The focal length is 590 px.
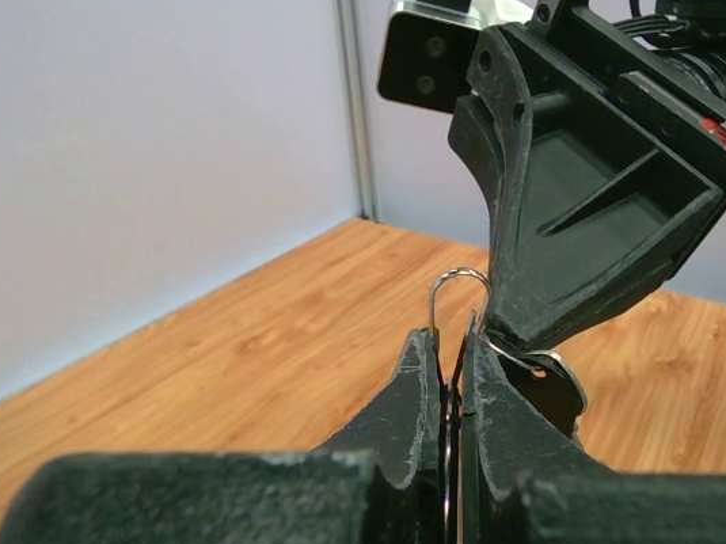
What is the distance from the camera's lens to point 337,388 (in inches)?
24.78

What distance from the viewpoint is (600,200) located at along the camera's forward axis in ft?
0.540

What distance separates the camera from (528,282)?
0.147m

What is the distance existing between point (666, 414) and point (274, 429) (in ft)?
1.248

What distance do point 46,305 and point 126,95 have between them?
10.17 inches

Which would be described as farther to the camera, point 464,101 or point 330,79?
point 330,79

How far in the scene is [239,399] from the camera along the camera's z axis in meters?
0.635

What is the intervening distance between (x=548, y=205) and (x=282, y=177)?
804mm

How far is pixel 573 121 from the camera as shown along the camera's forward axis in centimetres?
18.7

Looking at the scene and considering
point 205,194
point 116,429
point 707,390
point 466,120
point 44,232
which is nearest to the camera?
point 466,120

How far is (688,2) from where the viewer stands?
22.0 centimetres

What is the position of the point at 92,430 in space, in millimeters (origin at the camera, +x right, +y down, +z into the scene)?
(-261, 156, 619)

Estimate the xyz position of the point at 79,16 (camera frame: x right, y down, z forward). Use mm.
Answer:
(-300, -274, 681)

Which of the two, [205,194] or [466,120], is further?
[205,194]

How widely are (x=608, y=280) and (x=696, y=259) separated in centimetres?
72.1

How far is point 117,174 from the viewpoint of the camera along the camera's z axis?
0.750 meters

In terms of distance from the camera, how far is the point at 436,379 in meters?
0.109
